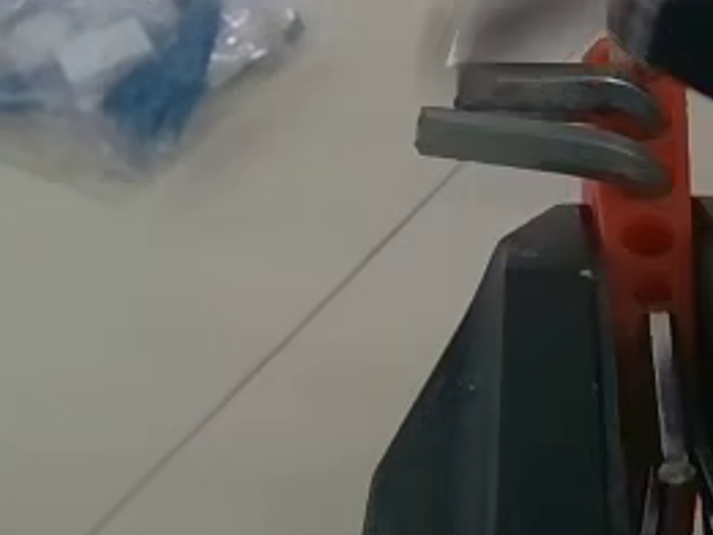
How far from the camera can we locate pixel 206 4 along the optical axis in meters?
0.491

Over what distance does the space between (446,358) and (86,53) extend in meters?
0.409

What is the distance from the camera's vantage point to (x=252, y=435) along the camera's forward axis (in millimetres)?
320

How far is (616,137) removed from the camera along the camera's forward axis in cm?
7.9

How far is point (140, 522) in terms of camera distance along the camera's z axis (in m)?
0.301

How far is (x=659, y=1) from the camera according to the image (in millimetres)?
64

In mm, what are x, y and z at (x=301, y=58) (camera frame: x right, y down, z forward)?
(-24, -96, 499)

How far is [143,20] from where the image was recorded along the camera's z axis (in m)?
0.471

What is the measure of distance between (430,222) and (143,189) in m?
0.112

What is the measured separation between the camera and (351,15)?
0.533 meters

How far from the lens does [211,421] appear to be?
12.81 inches

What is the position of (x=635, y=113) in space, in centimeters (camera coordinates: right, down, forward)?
(2.1, -1.2, 8.0)

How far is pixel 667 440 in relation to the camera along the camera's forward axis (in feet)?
0.246

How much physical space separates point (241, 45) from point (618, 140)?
1.358 ft

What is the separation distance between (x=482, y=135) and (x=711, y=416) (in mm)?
27

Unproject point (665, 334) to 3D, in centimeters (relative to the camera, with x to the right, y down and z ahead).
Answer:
(2.3, 0.5, 8.1)
